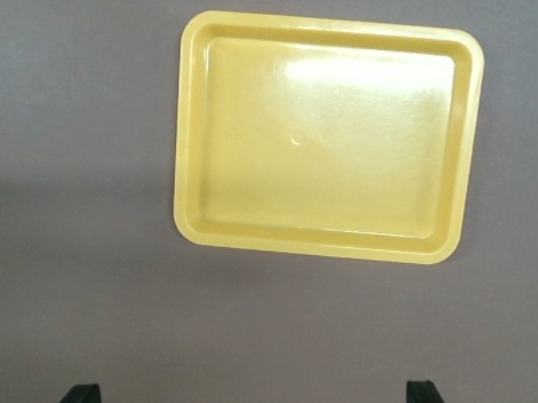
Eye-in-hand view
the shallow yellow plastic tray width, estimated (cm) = 33.3
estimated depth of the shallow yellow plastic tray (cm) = 60.7
